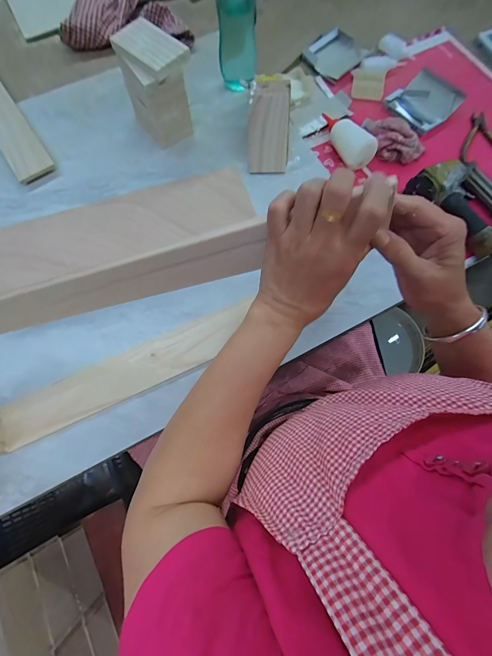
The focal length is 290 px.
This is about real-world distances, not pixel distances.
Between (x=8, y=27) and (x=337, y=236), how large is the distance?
1129 millimetres

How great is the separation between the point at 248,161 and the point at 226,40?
254 mm

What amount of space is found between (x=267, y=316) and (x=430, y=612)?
210 millimetres

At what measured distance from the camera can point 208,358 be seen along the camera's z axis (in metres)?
0.478

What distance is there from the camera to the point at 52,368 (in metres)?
0.496

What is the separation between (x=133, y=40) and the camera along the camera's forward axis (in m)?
0.505

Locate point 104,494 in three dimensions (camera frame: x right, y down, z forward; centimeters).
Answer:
(-49.8, 58.5, 103.3)

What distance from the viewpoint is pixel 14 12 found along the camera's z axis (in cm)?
77.9

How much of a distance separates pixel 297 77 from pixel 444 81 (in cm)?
32.8

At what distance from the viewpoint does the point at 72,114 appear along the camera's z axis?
0.650 m

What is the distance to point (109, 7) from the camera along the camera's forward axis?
72.1cm

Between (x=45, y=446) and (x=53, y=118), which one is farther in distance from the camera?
(x=53, y=118)

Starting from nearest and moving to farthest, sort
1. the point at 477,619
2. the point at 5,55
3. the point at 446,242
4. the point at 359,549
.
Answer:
the point at 477,619
the point at 359,549
the point at 446,242
the point at 5,55

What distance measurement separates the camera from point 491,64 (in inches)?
28.03

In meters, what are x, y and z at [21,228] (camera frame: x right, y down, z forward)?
(-0.415, -0.183, 0.542)

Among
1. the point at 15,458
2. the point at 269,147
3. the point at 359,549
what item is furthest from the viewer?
the point at 269,147

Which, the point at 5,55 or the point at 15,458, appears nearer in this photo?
the point at 15,458

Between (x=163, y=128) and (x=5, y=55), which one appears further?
(x=5, y=55)

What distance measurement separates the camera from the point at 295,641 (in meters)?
0.122

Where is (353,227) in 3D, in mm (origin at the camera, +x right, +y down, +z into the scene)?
(81, -76, 221)

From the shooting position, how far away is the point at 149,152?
62.3 cm

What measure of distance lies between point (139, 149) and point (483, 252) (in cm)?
69.7

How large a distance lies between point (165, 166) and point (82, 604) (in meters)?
0.858
